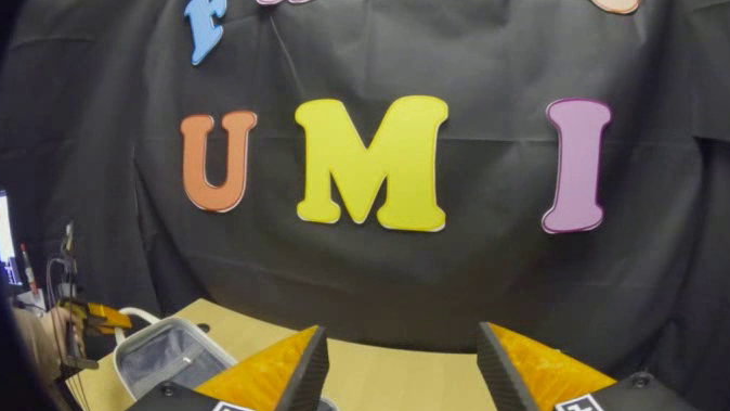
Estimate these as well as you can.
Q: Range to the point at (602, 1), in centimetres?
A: 53.6cm
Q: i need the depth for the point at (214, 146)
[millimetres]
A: 902mm
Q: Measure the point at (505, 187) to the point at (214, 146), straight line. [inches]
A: 29.2in
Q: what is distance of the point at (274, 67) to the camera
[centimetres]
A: 80.0cm
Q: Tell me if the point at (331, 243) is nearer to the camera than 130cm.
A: yep
